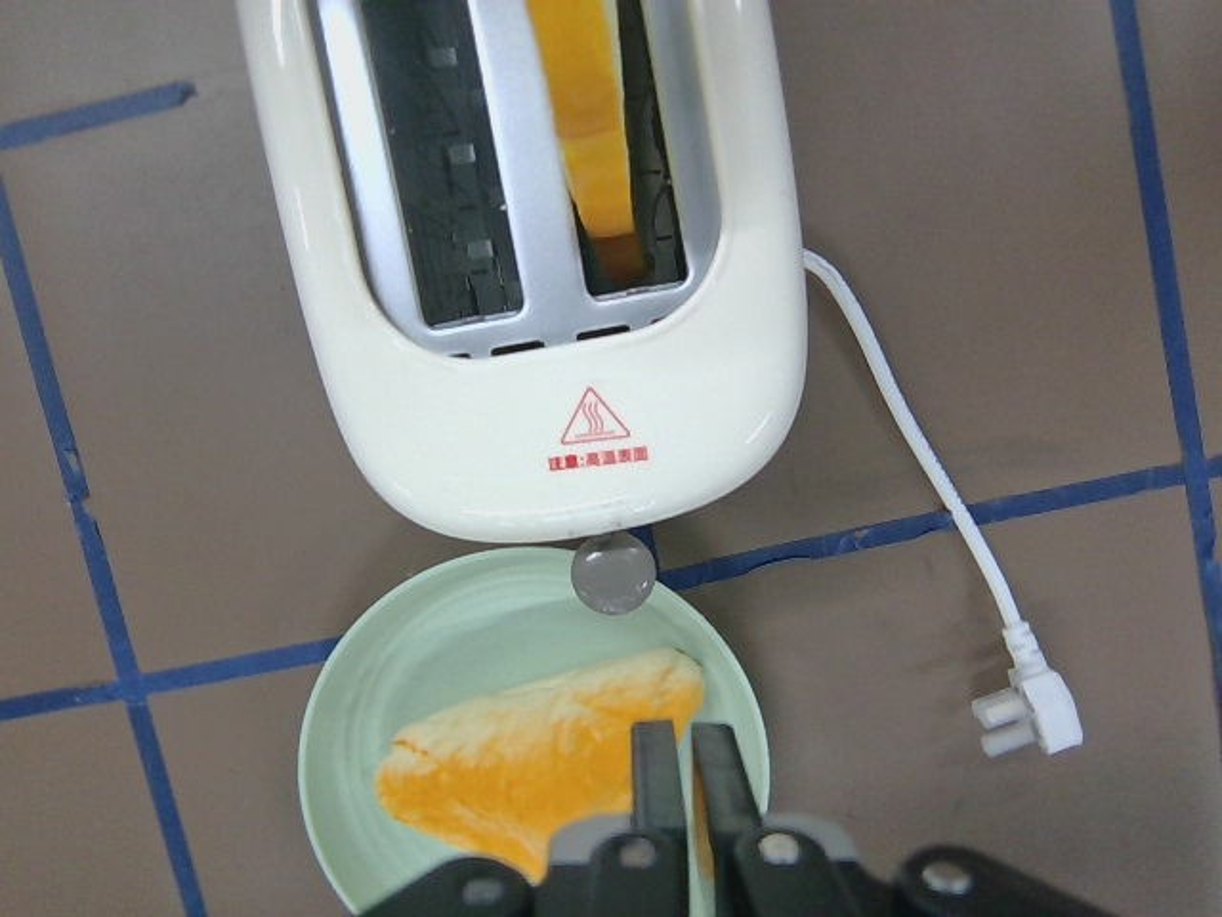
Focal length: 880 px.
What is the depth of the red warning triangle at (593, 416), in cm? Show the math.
Actual size ≈ 1.3 cm
Edges: (591, 388), (596, 439)
Size in pixels = √((596 - 591)² + (439 - 388)²) = 51 px
Distance = focal length × actual size / size in pixels = 880 × 1.3 / 51 = 22.4 cm
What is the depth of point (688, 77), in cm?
21.4
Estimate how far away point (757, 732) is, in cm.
37.0
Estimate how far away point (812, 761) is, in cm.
39.5
